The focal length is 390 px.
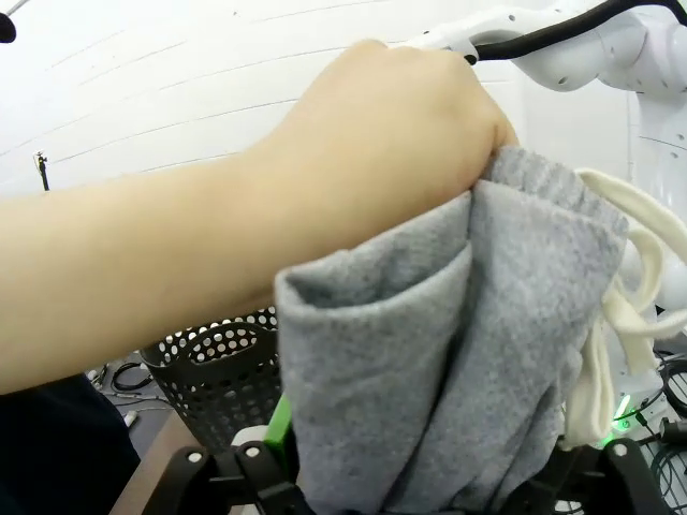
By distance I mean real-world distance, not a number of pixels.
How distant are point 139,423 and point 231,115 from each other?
5.216 feet

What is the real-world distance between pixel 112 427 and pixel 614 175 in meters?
1.950

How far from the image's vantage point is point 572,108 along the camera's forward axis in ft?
4.455

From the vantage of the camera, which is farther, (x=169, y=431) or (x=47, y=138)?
(x=47, y=138)

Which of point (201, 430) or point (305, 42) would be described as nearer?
point (201, 430)

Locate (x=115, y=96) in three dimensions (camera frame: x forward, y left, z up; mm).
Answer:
(1547, 1112, 815)

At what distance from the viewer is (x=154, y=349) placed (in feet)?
1.637

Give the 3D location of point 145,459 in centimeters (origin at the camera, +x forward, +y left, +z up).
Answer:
(49.7, 30.9, -30.8)

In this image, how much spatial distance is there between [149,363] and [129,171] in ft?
5.240

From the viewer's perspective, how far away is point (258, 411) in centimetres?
47.3

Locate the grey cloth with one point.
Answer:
(429, 354)

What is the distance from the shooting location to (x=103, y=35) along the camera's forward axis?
1.426 meters

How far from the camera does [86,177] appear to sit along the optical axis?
171.0cm

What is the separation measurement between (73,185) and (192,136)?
82.0 centimetres

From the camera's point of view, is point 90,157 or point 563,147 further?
point 90,157

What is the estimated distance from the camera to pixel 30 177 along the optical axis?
5.682ft

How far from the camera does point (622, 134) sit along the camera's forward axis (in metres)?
1.348

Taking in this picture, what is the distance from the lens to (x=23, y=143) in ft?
5.429
